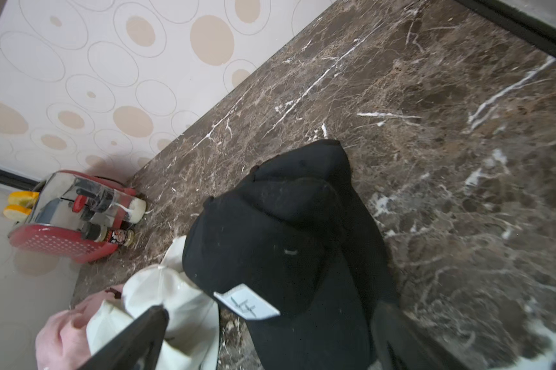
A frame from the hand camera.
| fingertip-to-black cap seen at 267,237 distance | 80 millimetres. |
